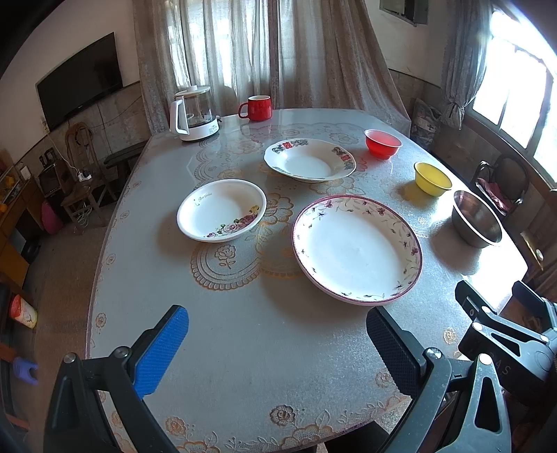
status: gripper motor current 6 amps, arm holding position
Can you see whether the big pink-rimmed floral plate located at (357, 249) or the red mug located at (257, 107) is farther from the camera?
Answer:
The red mug
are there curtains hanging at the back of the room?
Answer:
yes, there are long greyish curtains hanging at the back.
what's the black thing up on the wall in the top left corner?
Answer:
it's a flat screen tv.
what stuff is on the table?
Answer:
floral plates, small bowls, a mug and a kettle or jug
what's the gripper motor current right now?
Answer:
6 amps
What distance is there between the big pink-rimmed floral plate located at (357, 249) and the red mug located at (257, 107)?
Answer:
61.6 cm
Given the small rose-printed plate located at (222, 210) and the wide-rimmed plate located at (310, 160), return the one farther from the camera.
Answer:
The wide-rimmed plate
